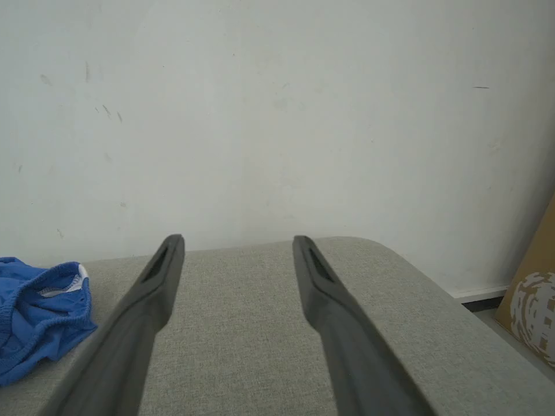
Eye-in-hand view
Question: Quick sanity check: the spot at 277,211 more than 40cm out from the camera? Return a boolean.
Answer: true

Question: Can you tell how far the spot at 474,44 is from the camera in centimetres?
Answer: about 51.4cm

Question: How far back from the lens is the spot at 354,152 in centimetres?
Answer: about 55.3cm

Question: Give me the depth of the spot at 262,69. (in centimetres)
Answer: about 44.6cm

Question: Please tell me the depth of the spot at 4,392 as seen from the camera. (in centimetres)
Answer: about 19.4cm

Question: In this picture, how far from the camera is the spot at 211,294 in centimetres?
Answer: about 32.7cm

